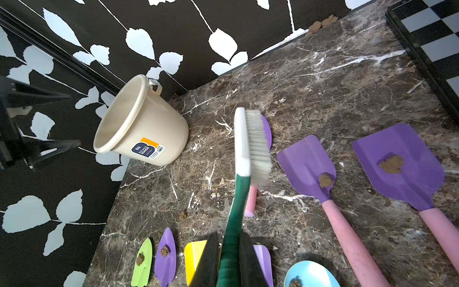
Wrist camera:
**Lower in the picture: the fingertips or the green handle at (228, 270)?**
the green handle at (228, 270)

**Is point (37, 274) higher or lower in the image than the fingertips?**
lower

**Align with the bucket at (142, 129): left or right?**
left

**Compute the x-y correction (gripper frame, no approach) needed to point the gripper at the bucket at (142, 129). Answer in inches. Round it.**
left by 8 in, down by 2 in

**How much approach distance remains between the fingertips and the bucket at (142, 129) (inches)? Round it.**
approximately 11 in

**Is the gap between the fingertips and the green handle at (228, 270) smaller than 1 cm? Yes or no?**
no

